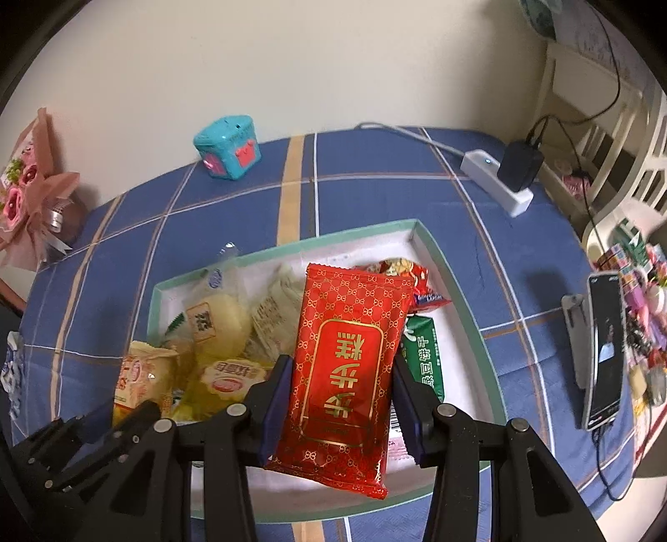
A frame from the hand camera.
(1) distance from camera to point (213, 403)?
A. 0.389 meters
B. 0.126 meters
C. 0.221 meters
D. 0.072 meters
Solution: B. 0.126 meters
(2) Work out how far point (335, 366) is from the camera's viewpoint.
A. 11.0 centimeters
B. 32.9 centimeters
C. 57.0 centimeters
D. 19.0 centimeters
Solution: A. 11.0 centimeters
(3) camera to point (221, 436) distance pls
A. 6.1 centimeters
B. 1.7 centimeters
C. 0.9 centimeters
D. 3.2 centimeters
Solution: A. 6.1 centimeters
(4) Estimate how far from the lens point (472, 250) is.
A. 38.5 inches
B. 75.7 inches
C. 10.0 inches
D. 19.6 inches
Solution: C. 10.0 inches
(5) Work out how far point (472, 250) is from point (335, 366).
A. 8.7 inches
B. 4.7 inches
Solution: A. 8.7 inches
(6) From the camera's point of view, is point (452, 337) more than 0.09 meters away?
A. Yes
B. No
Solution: A. Yes
